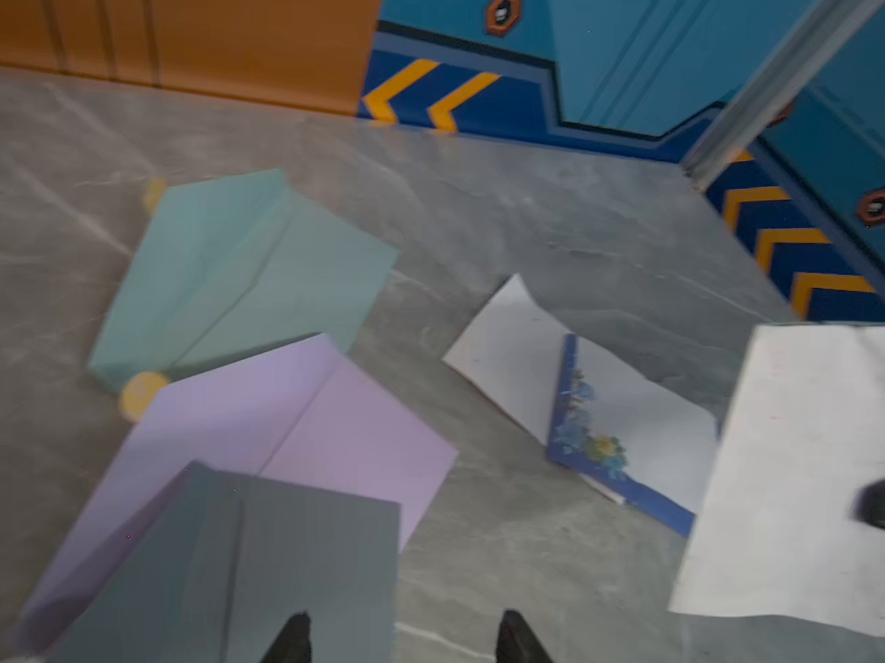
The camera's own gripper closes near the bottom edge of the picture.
Question: What is the Euclidean distance from the gripper fingertips to the white sheet at 855,404? A rough figure will do. Don't use digits.
Answer: Sixteen centimetres

